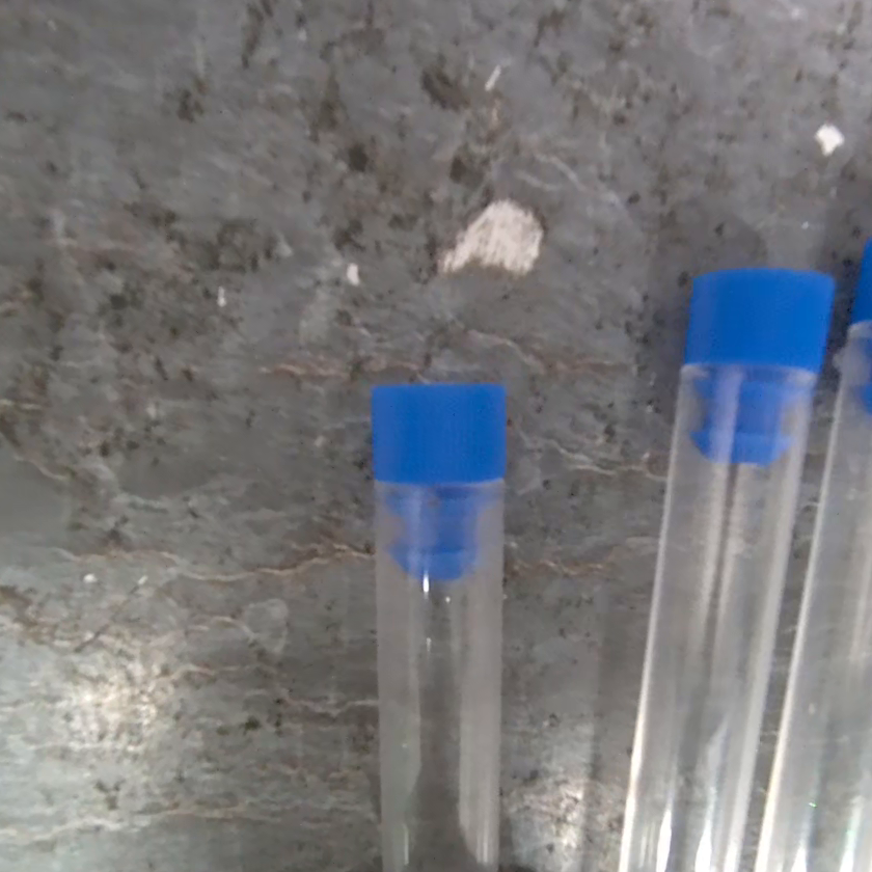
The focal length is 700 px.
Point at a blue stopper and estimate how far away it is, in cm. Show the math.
Pixel: (757, 318)
Opposite edges: (685, 358), (818, 372)
Span in the image = √((818 - 685)² + (372 - 358)²) = 134 px
Actual span ≈ 1.5 cm
Distance = focal length × actual span / span in the image = 700 × 1.5 / 134 = 7.8 cm
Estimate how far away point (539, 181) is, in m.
0.087
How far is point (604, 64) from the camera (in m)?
0.086
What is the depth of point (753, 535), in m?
0.097
